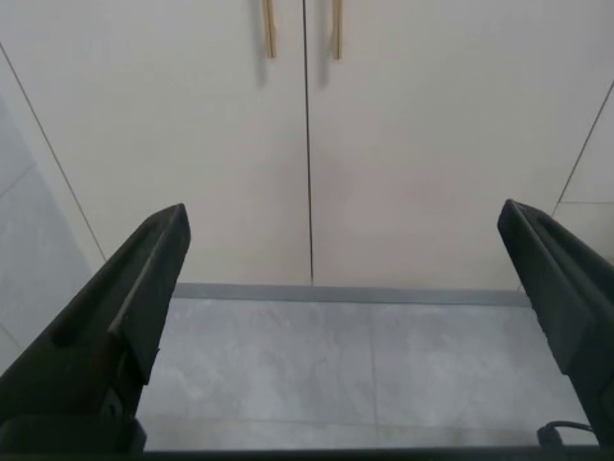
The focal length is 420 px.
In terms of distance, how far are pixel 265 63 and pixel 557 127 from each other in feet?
1.325

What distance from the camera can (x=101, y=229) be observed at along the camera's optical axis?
0.719 metres

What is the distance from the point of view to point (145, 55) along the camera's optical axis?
0.513 m

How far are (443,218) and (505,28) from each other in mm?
300

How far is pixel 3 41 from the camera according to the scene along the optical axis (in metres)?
0.505

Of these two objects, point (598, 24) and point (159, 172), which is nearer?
point (598, 24)

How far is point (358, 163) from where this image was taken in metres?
0.613

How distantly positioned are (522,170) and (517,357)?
400 mm

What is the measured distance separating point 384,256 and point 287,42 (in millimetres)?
409

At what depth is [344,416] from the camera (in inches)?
28.99

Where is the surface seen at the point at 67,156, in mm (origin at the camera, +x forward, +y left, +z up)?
(617, 354, 109)

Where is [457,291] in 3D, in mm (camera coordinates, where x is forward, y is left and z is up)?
(859, -315, -126)

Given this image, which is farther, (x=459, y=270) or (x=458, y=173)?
(x=459, y=270)

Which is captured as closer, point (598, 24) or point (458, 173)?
point (598, 24)

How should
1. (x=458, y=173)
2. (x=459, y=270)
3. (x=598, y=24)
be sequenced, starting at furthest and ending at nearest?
(x=459, y=270) > (x=458, y=173) > (x=598, y=24)

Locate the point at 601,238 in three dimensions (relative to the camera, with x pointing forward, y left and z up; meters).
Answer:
(0.707, -0.517, -0.014)

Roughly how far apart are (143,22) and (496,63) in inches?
16.77

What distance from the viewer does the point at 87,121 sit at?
1.892 feet

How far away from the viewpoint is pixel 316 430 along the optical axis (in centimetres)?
72.1

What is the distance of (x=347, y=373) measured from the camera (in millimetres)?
797

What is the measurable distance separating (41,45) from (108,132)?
0.415 feet

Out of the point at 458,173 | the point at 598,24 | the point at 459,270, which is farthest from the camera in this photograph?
the point at 459,270

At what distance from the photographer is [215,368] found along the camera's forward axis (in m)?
0.813
